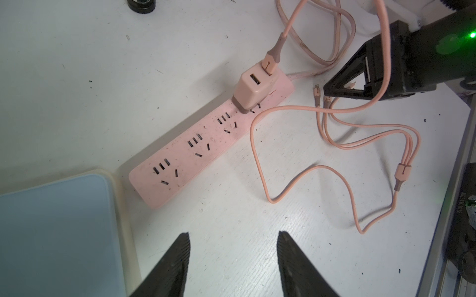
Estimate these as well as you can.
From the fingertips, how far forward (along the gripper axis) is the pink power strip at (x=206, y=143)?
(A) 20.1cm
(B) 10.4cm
B

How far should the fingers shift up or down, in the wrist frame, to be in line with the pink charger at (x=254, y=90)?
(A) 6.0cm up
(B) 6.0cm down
A

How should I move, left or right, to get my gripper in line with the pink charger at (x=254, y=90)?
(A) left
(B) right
B

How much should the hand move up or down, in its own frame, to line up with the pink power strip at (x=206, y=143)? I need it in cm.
0.7cm up

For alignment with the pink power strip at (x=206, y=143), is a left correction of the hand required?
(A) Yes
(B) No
A

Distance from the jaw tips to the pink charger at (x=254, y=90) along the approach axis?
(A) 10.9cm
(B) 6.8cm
A

